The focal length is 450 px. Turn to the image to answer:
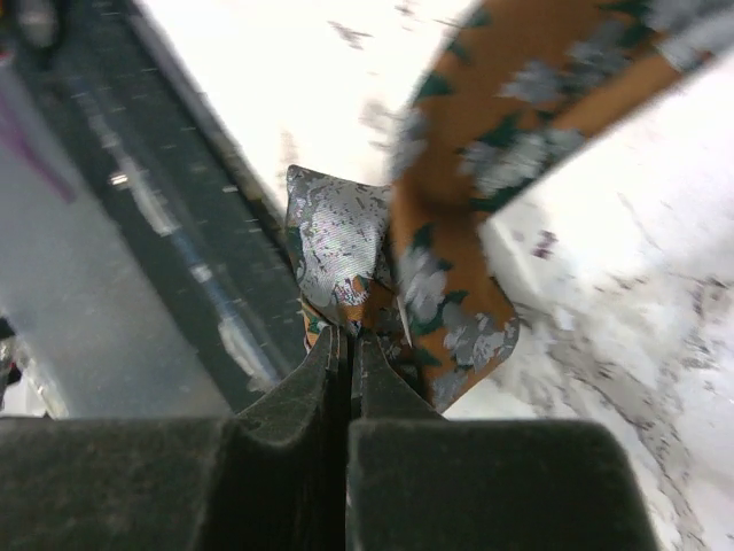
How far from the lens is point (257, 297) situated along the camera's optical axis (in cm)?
25.0

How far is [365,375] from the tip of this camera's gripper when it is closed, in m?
0.052

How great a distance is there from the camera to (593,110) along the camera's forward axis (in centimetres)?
12.4

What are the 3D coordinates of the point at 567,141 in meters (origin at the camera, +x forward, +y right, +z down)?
(0.131, 0.057, -0.040)

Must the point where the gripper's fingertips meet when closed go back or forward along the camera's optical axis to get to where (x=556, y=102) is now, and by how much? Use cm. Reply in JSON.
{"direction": "back", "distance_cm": 2.4}

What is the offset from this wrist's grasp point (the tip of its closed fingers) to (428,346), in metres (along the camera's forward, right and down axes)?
(-0.011, 0.024, 0.001)

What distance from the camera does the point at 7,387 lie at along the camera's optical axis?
678 millimetres

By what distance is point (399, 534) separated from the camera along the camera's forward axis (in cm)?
2.9

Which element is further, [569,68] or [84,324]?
[84,324]

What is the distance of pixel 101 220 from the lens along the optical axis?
321 millimetres

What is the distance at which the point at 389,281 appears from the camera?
0.135 metres

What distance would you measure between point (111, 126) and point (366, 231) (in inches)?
8.87

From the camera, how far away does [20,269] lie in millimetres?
465

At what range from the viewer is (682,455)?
14.4 centimetres

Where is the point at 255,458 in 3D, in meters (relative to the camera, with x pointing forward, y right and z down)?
(0.041, -0.011, 0.016)

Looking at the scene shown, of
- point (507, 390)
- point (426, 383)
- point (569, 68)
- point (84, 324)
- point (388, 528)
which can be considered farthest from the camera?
point (84, 324)

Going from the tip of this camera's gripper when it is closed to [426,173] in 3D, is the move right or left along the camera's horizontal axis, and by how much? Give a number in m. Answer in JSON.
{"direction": "right", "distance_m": 0.022}

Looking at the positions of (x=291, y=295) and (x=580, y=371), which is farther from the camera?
(x=291, y=295)

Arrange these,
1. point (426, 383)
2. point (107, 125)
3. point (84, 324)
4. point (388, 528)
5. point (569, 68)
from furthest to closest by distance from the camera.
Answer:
1. point (84, 324)
2. point (107, 125)
3. point (426, 383)
4. point (569, 68)
5. point (388, 528)

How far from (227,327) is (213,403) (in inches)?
3.03

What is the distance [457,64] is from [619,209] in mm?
63

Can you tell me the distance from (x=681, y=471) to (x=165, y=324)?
303 millimetres

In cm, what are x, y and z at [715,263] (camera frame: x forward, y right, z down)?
(12.2, 9.4, -0.4)

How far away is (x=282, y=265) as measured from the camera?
0.751 ft

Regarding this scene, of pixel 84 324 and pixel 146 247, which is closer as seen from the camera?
pixel 146 247

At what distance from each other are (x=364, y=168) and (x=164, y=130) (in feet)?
0.443

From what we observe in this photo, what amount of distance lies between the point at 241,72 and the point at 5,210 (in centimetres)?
37.7
